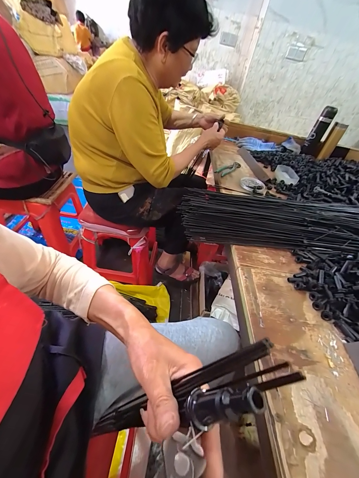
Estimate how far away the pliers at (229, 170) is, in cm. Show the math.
Edges: (215, 173), (239, 162)
True size across the line of sight ≈ 10.4 cm
Size in the image = sqrt((239 - 215)^2 + (173 - 162)^2) = 26 px
Focal length ≈ 210 px
Distance from the camera = focal length * true size / size in the image = 210 * 10.4 / 26 = 84.0 cm
